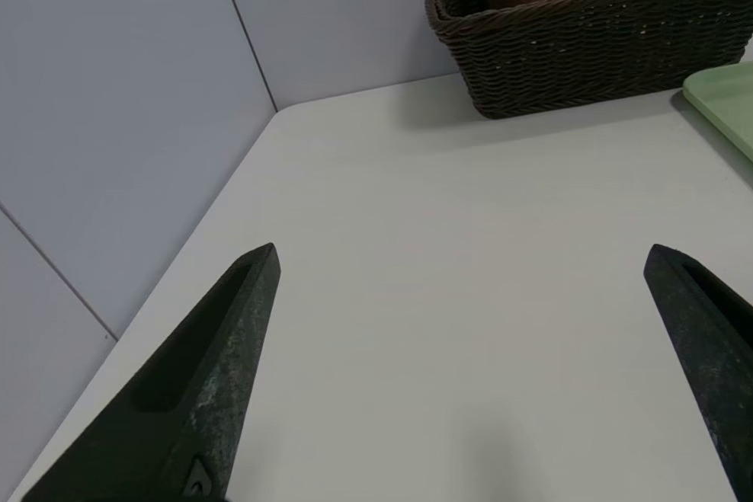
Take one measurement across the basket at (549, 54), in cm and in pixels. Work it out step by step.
Physical span ≈ 24.5 cm
Edge pixels: (455, 59), (738, 59)
Span in pixels = 738 - 455 = 283 px
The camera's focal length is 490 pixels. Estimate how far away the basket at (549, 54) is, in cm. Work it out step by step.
Depth = focal length · physical span / span in pixels = 490 · 24.5 / 283 = 42.4 cm
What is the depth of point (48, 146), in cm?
29.5
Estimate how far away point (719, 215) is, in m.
0.295
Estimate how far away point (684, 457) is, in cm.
19.3
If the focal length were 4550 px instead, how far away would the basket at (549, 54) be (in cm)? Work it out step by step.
Depth = focal length · physical span / span in pixels = 4550 · 24.5 / 283 = 393.9 cm
